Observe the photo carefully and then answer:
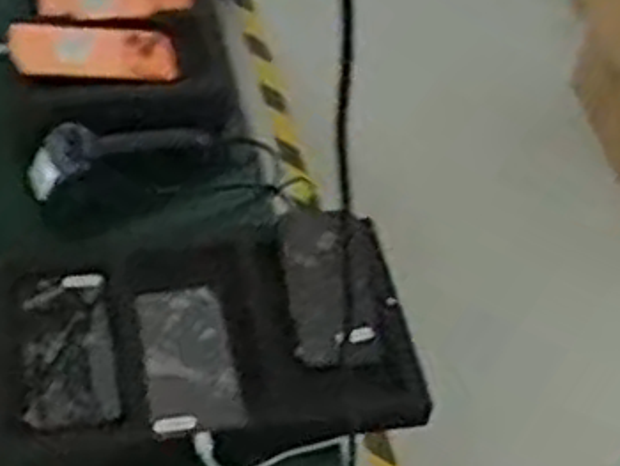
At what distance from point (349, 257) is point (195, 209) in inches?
6.94

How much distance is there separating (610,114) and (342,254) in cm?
103.5

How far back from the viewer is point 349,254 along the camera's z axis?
3.282 ft

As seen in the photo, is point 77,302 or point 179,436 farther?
point 77,302

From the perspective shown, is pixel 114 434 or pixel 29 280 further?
pixel 29 280

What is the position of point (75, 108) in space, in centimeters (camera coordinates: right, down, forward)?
(-23.4, -12.3, 109.2)

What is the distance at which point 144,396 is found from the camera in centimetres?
90.2

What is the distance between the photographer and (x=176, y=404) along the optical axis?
89.2 cm

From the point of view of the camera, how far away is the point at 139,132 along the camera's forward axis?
1.102m

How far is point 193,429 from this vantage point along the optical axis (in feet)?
2.857

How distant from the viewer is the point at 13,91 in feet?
3.500

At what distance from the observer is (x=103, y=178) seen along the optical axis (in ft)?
3.520

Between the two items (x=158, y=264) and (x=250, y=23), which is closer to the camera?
(x=158, y=264)

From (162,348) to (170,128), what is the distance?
0.267 metres

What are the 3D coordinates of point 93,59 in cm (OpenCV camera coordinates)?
(-22.6, -18.0, 114.6)

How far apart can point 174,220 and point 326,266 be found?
0.572 feet

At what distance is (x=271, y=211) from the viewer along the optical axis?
1079 mm

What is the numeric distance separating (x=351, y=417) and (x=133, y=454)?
0.616ft

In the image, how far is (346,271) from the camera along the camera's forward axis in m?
0.992

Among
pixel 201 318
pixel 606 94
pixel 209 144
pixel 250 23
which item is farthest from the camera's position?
pixel 250 23

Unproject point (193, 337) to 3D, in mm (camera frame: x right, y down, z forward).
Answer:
(-101, 91, 947)

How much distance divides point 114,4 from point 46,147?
0.269 metres

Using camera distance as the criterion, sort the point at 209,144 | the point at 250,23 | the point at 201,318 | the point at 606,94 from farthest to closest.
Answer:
the point at 250,23 → the point at 606,94 → the point at 209,144 → the point at 201,318
